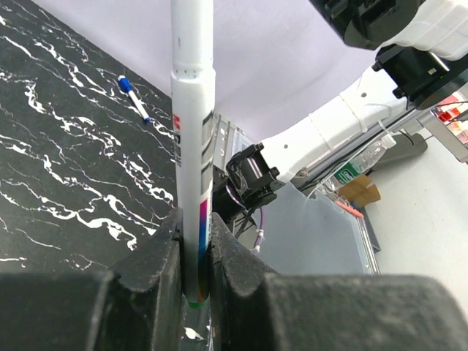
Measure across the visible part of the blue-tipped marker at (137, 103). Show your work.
True span ≈ 10.7 cm
Opposite edges: (119, 77), (150, 121)
Span in pixels = √((150 - 119)² + (121 - 77)²) = 54 px
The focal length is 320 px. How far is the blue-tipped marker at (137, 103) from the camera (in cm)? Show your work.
Distance from the camera = focal length · true span / span in pixels = 320 · 10.7 / 54 = 63.4 cm
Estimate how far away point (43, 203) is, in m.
0.389
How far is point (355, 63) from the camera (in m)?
0.661
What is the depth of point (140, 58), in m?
0.696
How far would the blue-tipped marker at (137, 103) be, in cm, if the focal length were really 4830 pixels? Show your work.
Distance from the camera = focal length · true span / span in pixels = 4830 · 10.7 / 54 = 957.1 cm
